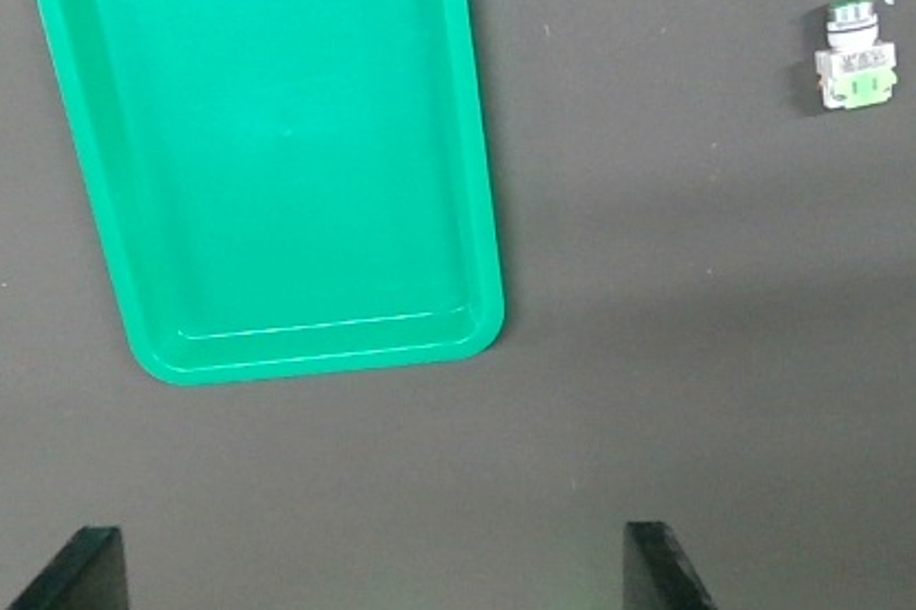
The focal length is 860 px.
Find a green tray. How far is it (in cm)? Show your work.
Position in the image: (256, 16)
Endpoints: (76, 142), (476, 88)
Apparent size = sqrt((476 - 76)^2 + (142 - 88)^2) = 404 px
True size: about 26.0 cm
Depth = focal length * true size / apparent size = 860 * 26.0 / 404 = 55.3 cm
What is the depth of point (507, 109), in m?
0.553
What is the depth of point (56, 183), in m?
0.590
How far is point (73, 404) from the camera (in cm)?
64.6
